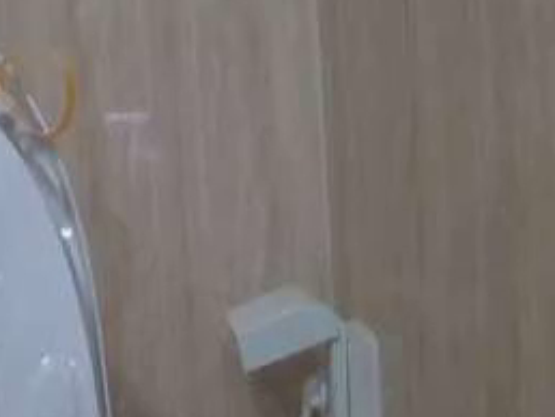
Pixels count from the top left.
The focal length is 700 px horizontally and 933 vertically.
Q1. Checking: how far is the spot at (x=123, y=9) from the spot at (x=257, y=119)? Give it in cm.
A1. 19.8 centimetres

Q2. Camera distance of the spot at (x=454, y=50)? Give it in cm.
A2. 65.3 centimetres

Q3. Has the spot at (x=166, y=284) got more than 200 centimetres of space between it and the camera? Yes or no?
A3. no

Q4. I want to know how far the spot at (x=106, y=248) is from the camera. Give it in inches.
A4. 33.8 inches

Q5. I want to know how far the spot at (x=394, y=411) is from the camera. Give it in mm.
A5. 823 millimetres

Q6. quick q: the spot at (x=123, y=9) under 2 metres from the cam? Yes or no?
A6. yes

